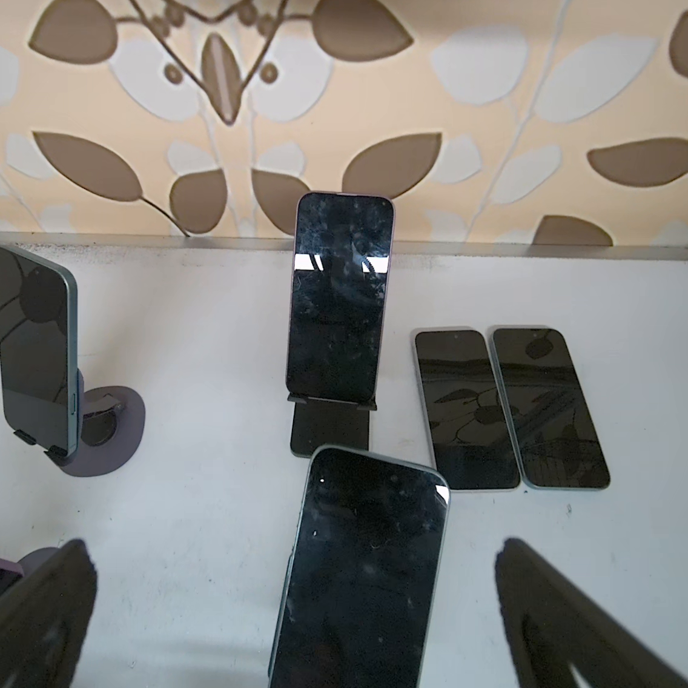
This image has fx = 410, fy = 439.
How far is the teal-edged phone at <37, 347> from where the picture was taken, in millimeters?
Maybe 293 mm.
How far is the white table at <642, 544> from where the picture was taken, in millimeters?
Maybe 323 mm.
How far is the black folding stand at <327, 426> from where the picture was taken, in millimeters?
Maybe 376 mm.
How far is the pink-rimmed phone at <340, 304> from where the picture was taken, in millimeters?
Maybe 305 mm.
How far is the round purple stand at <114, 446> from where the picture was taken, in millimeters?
Maybe 378 mm.
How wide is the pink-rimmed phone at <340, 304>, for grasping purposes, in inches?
2.7 in or so.
